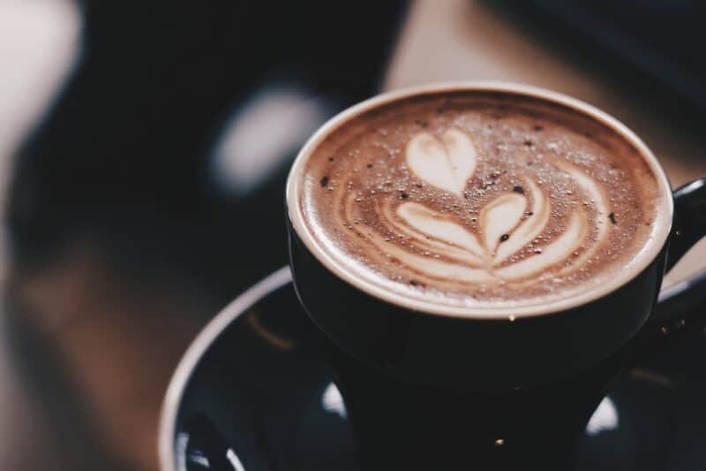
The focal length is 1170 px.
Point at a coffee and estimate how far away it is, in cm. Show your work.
Location: (478, 200)
Edges: (301, 192), (658, 208)
Span in pixels = √((658 − 301)² + (208 − 192)²) = 357 px
Real span ≈ 9.0 cm
Distance = focal length × real span ÷ span in pixels = 1170 × 9.0 ÷ 357 = 29.5 cm
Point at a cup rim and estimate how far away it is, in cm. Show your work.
Location: (481, 312)
Edges: (285, 195), (672, 216)
Span in pixels = √((672 − 285)² + (216 − 195)²) = 388 px
Real span ≈ 9.3 cm
Distance = focal length × real span ÷ span in pixels = 1170 × 9.3 ÷ 388 = 28.0 cm
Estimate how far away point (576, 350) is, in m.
0.266
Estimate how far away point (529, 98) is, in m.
0.325
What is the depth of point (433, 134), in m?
0.318
